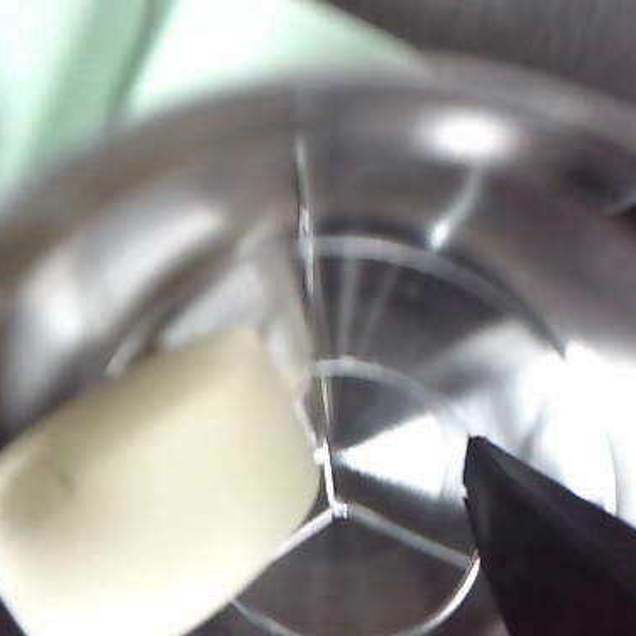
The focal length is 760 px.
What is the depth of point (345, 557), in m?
0.16
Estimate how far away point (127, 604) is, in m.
0.12
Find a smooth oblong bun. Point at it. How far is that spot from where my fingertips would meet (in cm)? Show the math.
Where the fingertips would meet: at (227, 465), depth ~ 12.3 cm
Smooth oblong bun: at (148, 498), depth ~ 11.8 cm
Ahead = object depth - fingertip depth = 11.8 - 12.3 = -0.5 cm
Right of the fingertips ~ -1.2 cm
Down from the fingertips ~ 0.4 cm
Total distance = sqrt(ahead**2 + right**2 + down**2) = sqrt((-0.5)**2 + (-1.2)**2 + 0.4**2) = 1.4 cm
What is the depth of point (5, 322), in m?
0.12
